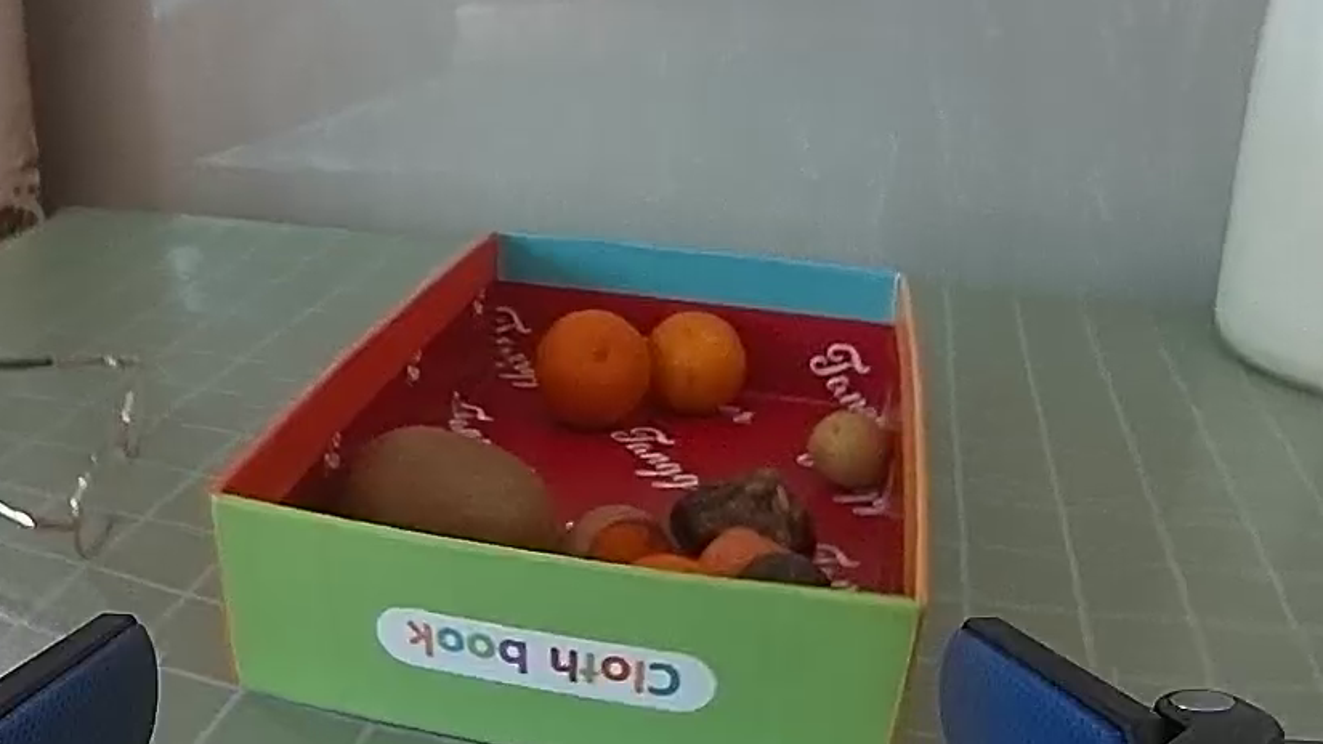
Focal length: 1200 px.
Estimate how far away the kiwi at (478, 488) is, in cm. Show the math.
Physical size ≈ 5.7 cm
Opposite edges: (348, 464), (551, 502)
Apparent size = sqrt((551 - 348)^2 + (502 - 464)^2) = 207 px
Distance from the camera = focal length * physical size / apparent size = 1200 * 5.7 / 207 = 33.0 cm
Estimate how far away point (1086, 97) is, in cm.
60.0
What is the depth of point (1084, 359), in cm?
52.7
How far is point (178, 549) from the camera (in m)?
0.36
